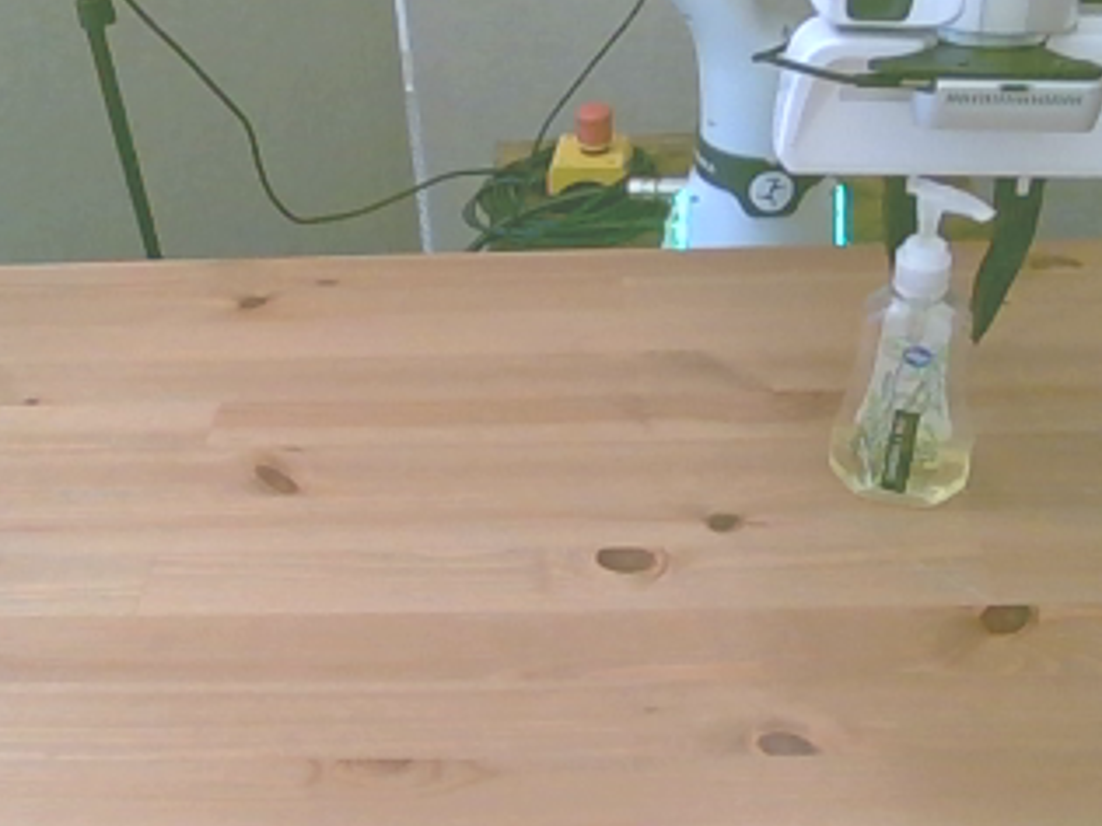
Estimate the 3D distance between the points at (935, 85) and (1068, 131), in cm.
7.0
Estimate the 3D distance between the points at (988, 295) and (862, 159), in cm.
10.8
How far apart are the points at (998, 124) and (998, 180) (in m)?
0.042
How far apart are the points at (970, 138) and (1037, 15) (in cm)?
7.3
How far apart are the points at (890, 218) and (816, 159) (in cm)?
5.4
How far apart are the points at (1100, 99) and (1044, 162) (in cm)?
3.9
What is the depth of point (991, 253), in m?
0.729
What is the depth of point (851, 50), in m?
0.666
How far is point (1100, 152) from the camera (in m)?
0.690
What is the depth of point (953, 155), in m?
0.694
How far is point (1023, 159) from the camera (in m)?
0.693
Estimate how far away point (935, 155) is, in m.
0.695
